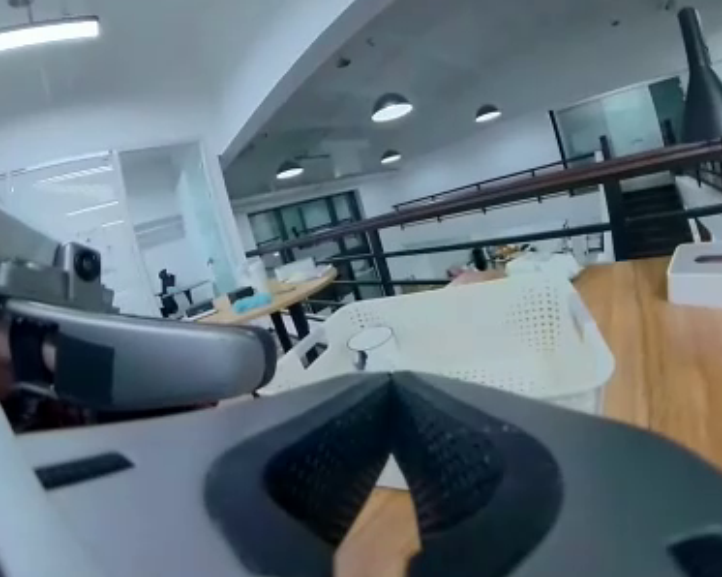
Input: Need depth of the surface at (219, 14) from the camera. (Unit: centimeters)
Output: 193.1 centimeters
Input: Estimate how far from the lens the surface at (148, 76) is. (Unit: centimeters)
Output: 225.4 centimeters
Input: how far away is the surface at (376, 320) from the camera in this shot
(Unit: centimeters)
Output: 50.8 centimeters
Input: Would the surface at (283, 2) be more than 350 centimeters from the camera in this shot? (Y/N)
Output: N
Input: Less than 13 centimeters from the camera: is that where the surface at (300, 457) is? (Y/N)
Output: Y
